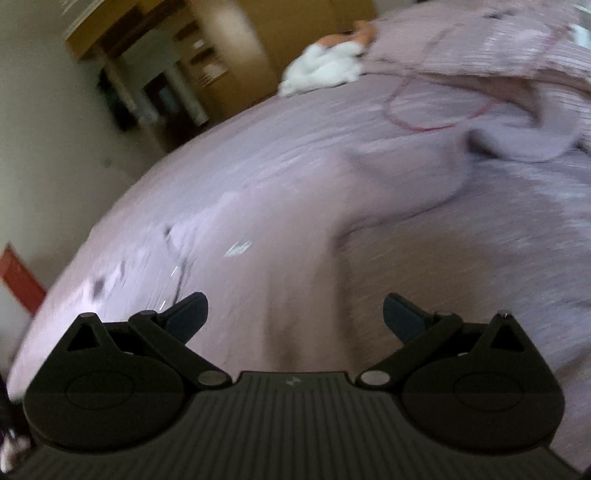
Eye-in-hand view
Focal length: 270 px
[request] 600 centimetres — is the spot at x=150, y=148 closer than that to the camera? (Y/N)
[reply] Y
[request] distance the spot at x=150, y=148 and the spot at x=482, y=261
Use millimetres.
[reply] 3647 millimetres
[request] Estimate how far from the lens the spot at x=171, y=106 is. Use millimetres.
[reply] 3142 millimetres
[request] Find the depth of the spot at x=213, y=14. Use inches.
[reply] 78.8 inches
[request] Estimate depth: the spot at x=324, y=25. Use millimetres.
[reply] 2155 millimetres
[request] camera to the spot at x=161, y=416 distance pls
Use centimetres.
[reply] 4.0 centimetres
